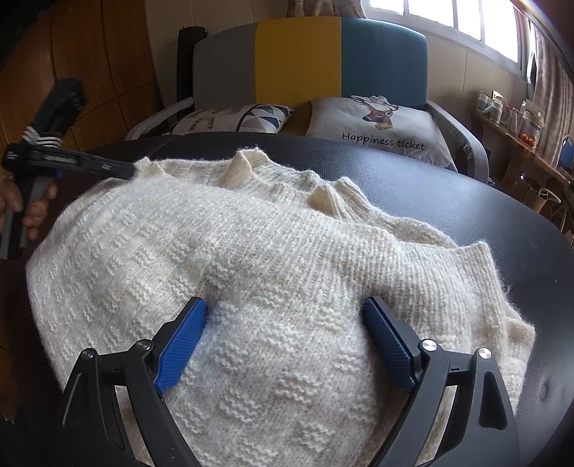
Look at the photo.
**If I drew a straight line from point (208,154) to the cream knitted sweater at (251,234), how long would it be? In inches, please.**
The distance is about 9.3 inches.

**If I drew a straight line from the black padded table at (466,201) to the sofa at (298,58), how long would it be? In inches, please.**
The distance is about 34.3 inches.

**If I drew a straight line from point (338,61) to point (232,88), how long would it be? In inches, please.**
The distance is about 19.4 inches.

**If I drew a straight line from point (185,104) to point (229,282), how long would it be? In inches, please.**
The distance is about 44.5 inches.

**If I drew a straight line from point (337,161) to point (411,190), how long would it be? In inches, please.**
The distance is about 3.9 inches.

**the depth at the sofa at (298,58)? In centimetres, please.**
The depth is 68.0 centimetres.

